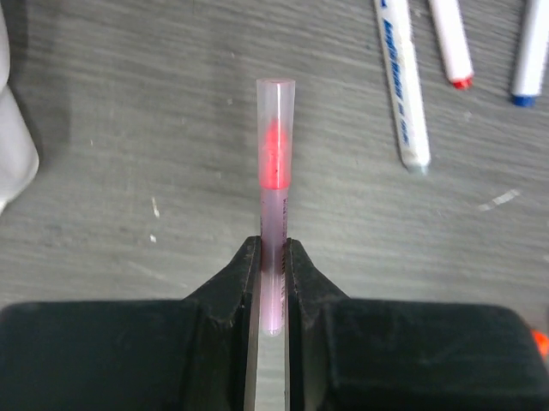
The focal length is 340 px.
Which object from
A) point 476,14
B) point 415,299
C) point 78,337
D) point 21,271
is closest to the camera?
point 78,337

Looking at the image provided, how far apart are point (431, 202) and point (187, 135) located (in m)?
0.132

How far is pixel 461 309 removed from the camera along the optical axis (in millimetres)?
34

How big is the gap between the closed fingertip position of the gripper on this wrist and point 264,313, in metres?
0.033

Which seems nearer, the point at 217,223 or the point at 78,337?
the point at 78,337

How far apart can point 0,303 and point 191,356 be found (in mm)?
192

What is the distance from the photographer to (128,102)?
145mm

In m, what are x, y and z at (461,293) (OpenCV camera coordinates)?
(0.119, 0.055, 0.211)

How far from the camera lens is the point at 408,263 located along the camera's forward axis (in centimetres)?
19.7

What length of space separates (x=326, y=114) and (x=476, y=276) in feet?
0.466

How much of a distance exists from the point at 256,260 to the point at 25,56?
0.406 feet

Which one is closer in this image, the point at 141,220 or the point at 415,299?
the point at 141,220

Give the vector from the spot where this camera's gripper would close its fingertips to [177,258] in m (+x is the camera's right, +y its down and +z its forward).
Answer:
(-0.049, 0.010, 0.028)

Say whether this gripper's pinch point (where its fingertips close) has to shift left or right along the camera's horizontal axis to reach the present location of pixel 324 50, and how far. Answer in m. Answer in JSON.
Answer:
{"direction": "right", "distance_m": 0.024}

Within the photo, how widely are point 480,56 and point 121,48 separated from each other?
0.160 m

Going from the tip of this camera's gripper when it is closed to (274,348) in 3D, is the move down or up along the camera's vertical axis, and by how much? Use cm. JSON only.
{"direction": "down", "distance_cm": 7.2}

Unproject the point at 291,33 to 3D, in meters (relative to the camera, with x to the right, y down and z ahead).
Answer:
(0.007, -0.074, 0.142)

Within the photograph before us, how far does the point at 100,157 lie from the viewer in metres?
0.153

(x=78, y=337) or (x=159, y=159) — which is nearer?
(x=78, y=337)

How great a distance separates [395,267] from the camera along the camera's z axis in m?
0.197

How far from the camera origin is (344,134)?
16.2 cm

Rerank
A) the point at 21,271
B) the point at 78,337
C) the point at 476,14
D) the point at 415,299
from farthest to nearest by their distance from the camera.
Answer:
1. the point at 415,299
2. the point at 21,271
3. the point at 476,14
4. the point at 78,337

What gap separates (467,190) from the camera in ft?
0.597

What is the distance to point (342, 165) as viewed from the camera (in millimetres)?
168

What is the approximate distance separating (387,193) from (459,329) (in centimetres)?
15.1

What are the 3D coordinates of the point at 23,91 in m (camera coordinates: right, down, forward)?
(-0.105, -0.048, 0.138)

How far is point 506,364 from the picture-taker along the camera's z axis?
0.101ft
